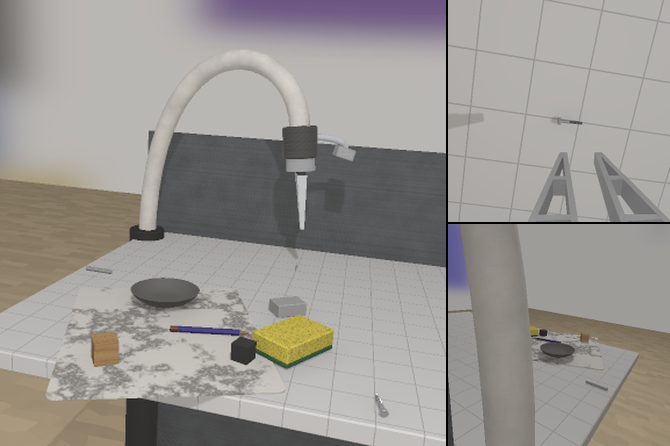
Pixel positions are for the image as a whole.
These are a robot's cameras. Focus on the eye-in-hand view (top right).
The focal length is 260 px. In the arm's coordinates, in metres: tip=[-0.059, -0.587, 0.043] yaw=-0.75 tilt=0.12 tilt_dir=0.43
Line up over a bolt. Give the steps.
Bolt: pixel (568, 121)
Spot straight below the gripper: (563, 116)
Gap right in the image ≈ 0.003 m
Gap up in the image ≈ -0.004 m
Image right, in the arm's axes = (cos(yaw), sin(yaw)) = (cos(-0.75), sin(-0.75)) = (0.732, -0.682)
Image up, in the arm's axes = (-sin(yaw), cos(yaw)) = (0.682, 0.732)
Move = gap right · image right + gap up · image up = 0.003 · (0.732, -0.682) + (-0.004) · (0.682, 0.732) = (-0.001, -0.005) m
New position = tip + move = (-0.059, -0.587) + (-0.001, -0.005) = (-0.060, -0.592) m
Length of the move = √((-0.001)² + (-0.005)²) = 0.005 m
Lined up to begin with (within 0.02 m)? 0.005 < 0.02, so yes
